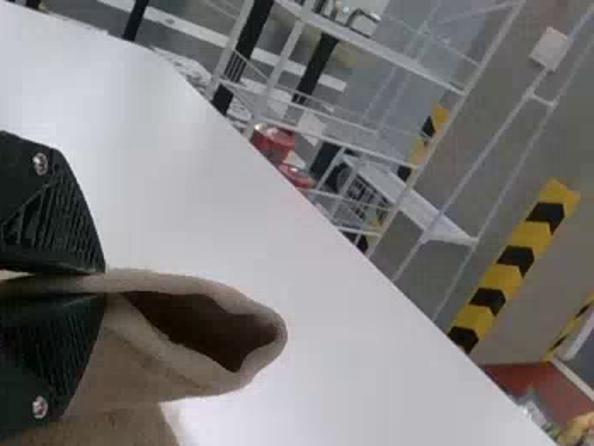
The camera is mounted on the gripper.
(1) The surface at 445,34 vs the surface at 312,14: is the first one nearer the camera? Reply YES or NO.
Solution: NO
(2) What's the z-distance of the surface at 589,213 from the camera? Reply in plain English.
Solution: I'd say 8.0 ft.
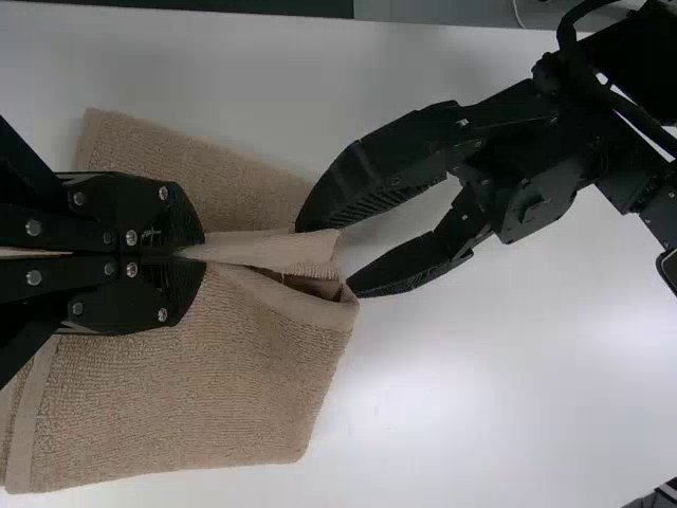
(3) The towel at 212,381 vs the surface at 495,387: is the first one nearer the camera? Reply YES or NO.
Solution: YES
(4) What's the z-distance of the surface at 524,459 from the camera? Reply in plain English.
Solution: I'd say 1.5 ft.
